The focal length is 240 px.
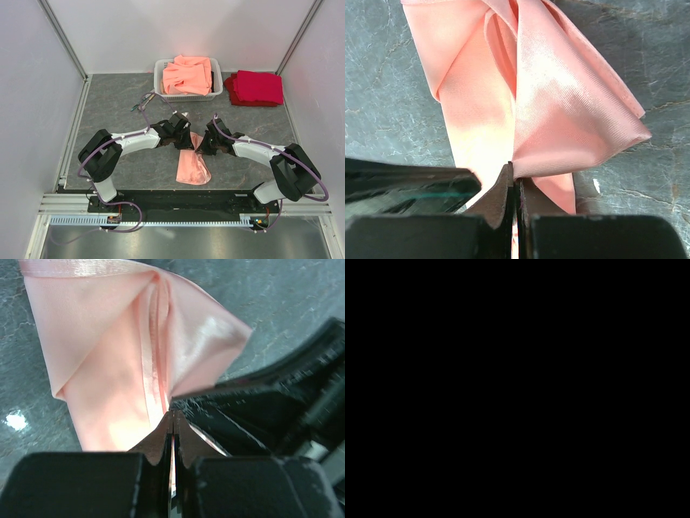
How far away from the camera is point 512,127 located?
0.550ft

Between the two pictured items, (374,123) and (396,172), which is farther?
(374,123)

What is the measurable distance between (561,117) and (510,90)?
1.67 inches

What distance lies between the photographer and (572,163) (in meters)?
0.12

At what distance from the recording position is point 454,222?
3.4 cm

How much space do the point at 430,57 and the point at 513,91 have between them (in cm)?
7.5

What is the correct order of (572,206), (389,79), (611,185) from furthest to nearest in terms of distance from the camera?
(389,79), (572,206), (611,185)

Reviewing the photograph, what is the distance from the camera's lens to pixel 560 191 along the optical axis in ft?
0.56

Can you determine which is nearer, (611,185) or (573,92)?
(573,92)

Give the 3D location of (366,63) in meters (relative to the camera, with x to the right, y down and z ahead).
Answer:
(-0.153, -0.066, 0.243)

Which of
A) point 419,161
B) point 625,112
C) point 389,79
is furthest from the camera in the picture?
point 419,161

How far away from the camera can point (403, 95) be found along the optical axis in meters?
0.23

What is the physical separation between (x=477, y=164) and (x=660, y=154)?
136 millimetres

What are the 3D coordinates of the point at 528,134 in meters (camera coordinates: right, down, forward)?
(0.006, 0.003, 0.133)

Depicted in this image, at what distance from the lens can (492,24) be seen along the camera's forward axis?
132mm

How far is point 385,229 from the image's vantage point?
0.03m

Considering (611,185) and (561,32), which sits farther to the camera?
(611,185)

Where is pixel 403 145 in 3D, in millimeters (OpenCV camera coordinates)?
(-133, 19, 281)

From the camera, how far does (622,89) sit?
4.59 inches

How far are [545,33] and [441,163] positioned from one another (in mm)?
186

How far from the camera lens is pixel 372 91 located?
262 millimetres

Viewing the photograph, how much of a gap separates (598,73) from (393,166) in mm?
110

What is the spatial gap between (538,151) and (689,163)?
77 millimetres
